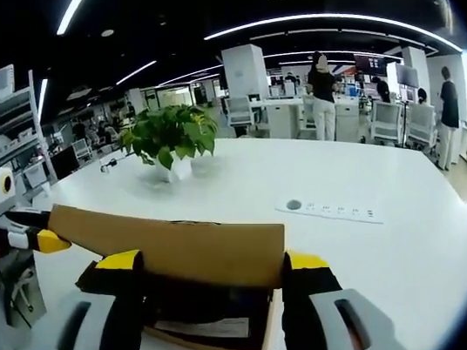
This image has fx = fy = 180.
Could you tell me the width of the potted green plant? Reply in plain English.

The breadth of the potted green plant is about 28.1 centimeters.

Given the flat socket strip and the potted green plant, return the one farther from the camera. Reply in plain English.

For the flat socket strip versus the potted green plant, the deeper object is the potted green plant.

